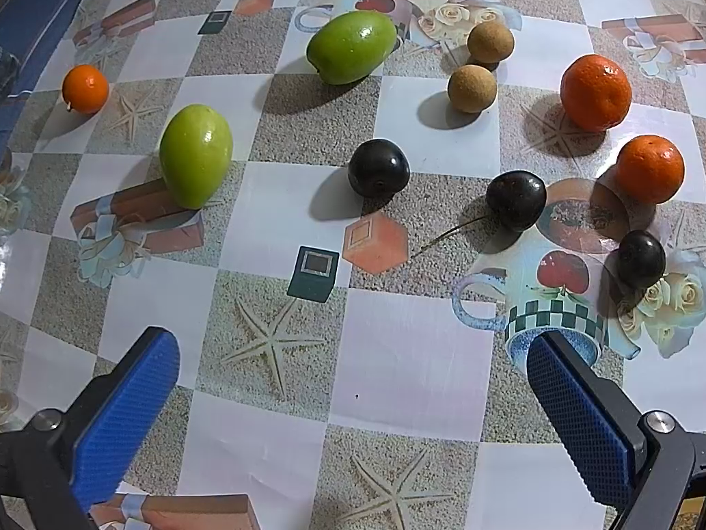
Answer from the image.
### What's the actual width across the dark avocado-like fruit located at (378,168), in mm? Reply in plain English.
Looks like 28mm.

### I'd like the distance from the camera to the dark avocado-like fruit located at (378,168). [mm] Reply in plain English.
The dark avocado-like fruit located at (378,168) sits about 188mm away.

